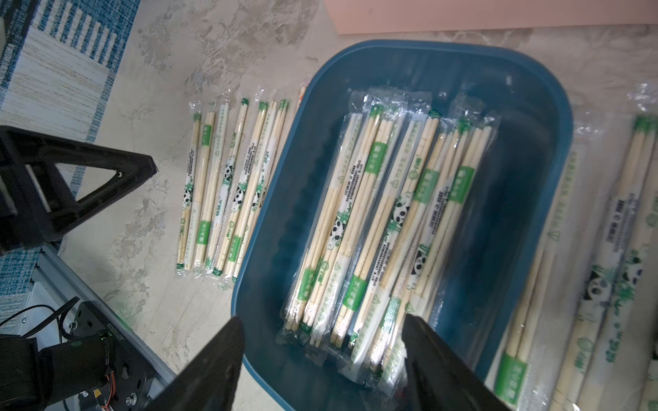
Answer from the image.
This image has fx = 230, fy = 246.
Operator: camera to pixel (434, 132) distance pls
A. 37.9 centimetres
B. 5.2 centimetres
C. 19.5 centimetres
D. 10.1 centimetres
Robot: C
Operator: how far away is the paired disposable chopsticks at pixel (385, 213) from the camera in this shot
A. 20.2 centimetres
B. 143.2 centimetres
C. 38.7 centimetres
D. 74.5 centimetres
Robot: A
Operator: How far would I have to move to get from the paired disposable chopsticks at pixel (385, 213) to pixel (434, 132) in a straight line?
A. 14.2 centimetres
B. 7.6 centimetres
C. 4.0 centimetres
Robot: B
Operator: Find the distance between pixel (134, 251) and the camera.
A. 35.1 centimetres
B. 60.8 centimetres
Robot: A
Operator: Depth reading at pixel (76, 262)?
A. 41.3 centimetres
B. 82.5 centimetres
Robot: A
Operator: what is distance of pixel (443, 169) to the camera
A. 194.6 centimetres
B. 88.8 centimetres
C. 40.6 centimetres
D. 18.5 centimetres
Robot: D
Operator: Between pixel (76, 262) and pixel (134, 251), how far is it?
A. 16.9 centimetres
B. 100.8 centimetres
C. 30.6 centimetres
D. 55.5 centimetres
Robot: A
